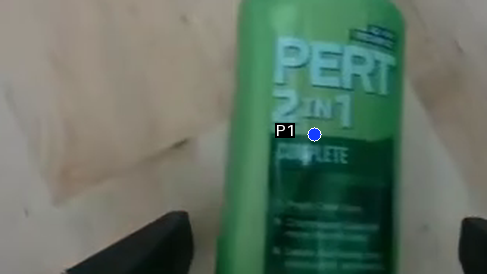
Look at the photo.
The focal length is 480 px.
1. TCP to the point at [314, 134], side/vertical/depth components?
That's 4 mm to the left, 30 mm up and 17 mm back.
